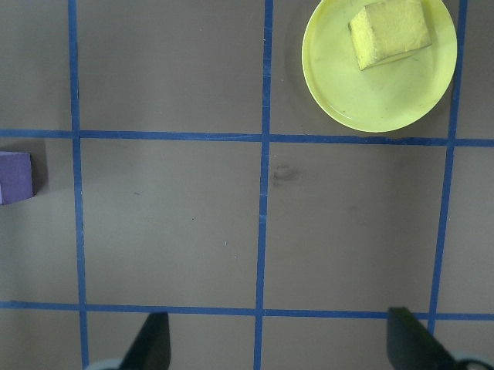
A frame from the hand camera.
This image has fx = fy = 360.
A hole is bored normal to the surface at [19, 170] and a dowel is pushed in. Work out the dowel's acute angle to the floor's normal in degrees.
89
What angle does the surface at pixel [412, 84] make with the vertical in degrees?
86
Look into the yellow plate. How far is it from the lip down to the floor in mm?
14
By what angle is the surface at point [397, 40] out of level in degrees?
2
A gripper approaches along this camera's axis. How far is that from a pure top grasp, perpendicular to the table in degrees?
9
